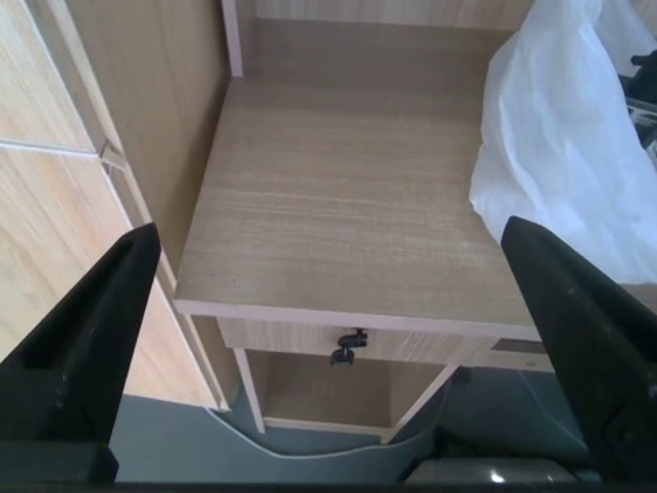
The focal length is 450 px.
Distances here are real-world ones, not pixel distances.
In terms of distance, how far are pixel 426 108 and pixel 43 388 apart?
54.2 centimetres

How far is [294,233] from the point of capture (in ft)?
1.399

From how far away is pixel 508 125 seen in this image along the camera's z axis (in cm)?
42.7

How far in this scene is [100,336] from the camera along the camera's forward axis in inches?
3.40

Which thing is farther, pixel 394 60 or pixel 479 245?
pixel 394 60

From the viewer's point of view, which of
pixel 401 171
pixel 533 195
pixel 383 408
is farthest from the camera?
pixel 383 408

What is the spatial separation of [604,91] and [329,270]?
0.890ft

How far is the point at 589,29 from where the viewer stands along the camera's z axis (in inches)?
15.20

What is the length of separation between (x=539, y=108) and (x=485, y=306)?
0.183 meters

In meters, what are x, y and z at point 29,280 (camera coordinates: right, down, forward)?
(-0.370, 0.041, 0.507)

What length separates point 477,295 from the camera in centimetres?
40.8

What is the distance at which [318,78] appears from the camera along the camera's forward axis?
0.567 meters

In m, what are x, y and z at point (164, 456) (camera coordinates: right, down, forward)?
(-0.361, 0.464, 0.927)

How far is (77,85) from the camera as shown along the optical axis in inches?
10.82

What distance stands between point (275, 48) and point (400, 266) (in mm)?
367

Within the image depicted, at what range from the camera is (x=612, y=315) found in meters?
0.099

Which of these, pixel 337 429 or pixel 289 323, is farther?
pixel 337 429

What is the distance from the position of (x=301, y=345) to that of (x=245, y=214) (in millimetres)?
152

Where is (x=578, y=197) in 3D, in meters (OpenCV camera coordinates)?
(0.207, -0.041, 0.387)

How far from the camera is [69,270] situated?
47.4 centimetres

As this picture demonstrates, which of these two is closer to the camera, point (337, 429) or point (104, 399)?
point (104, 399)

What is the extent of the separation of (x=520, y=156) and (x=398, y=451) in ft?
2.549

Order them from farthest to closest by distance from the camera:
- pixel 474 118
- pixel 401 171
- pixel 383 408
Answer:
pixel 383 408 > pixel 474 118 > pixel 401 171
